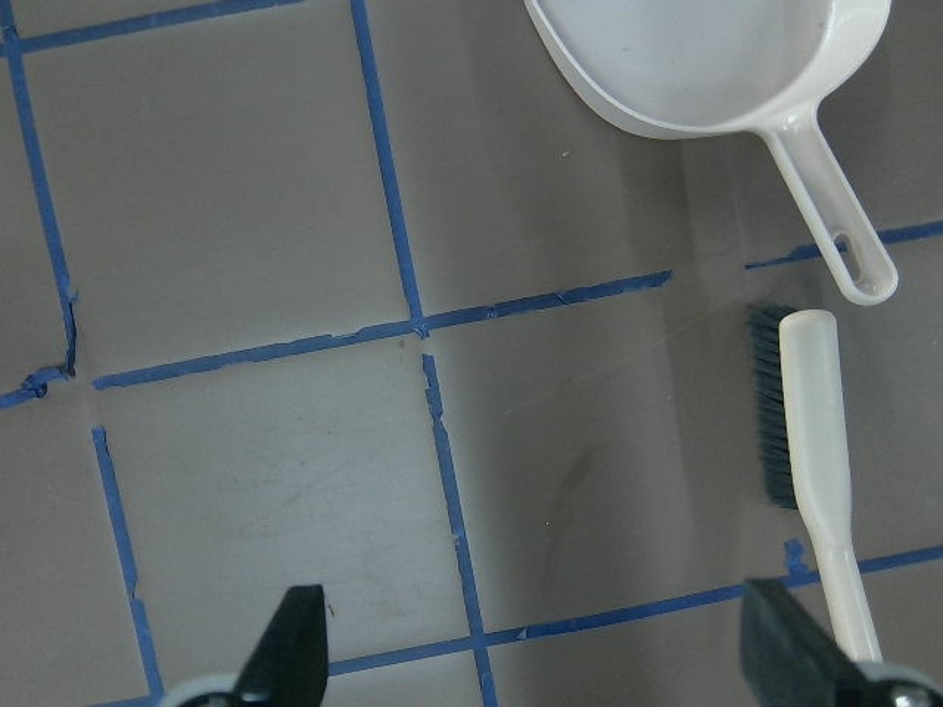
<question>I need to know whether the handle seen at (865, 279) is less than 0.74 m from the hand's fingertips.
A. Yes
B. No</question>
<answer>A</answer>
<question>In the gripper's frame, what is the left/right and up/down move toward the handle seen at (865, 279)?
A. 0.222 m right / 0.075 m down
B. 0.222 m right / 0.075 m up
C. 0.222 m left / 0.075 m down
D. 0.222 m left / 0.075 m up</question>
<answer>B</answer>
